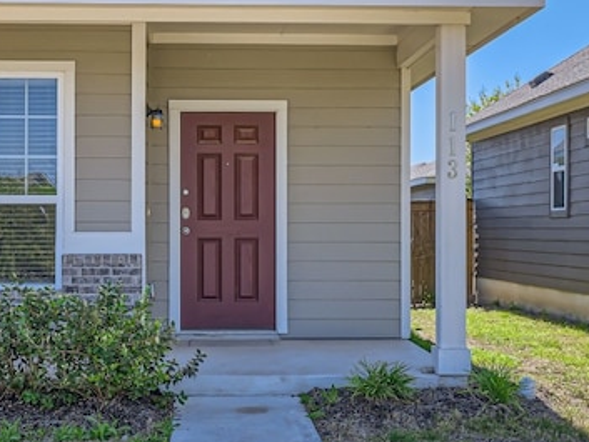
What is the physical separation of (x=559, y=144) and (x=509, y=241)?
2015mm

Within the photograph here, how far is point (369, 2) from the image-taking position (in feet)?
19.3

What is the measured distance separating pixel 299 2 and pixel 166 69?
82.4 inches

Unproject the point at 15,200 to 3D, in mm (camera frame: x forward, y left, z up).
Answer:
(6530, 2089, 150)

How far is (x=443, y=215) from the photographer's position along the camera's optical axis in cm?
607

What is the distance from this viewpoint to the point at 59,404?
544cm

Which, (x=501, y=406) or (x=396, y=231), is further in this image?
(x=396, y=231)

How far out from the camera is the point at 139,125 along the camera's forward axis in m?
6.41

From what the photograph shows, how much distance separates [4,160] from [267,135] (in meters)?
2.30

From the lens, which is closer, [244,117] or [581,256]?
[244,117]

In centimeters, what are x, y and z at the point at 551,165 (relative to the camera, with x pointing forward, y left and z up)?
(1219, -340, 74)

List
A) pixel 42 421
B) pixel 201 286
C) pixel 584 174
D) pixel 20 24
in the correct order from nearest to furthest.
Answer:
pixel 42 421, pixel 20 24, pixel 201 286, pixel 584 174

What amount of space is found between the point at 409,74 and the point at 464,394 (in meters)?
2.98

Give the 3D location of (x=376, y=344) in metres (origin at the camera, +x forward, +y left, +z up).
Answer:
(7.40, -0.66, -1.01)

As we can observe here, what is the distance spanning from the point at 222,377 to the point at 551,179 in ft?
24.5

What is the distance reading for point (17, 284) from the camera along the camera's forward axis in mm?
5715

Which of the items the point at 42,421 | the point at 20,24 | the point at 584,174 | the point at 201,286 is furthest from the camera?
the point at 584,174

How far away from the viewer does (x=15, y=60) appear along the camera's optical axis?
6573 millimetres

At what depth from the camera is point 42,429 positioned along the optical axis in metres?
5.03

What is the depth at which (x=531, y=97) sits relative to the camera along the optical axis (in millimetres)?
12135

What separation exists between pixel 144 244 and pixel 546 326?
6.08 m

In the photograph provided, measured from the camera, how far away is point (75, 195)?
6.51m

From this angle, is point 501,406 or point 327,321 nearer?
point 501,406
